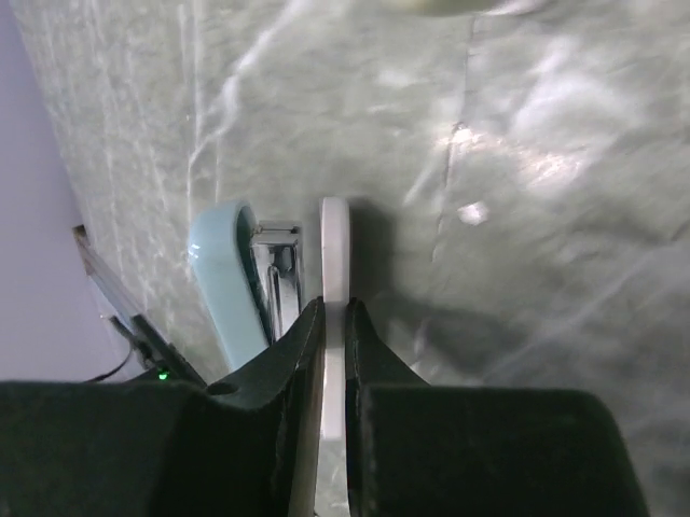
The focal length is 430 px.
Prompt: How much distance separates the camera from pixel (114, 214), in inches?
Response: 15.8 in or so.

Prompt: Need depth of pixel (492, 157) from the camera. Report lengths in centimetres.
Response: It's 10.4 cm away.

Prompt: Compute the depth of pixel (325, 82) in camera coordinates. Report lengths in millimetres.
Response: The depth is 136 mm.

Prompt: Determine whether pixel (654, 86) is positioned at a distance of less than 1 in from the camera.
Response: no

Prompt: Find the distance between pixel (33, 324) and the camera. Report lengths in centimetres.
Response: Pixel (33, 324) sits about 58.1 cm away.

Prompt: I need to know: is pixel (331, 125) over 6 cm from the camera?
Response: yes

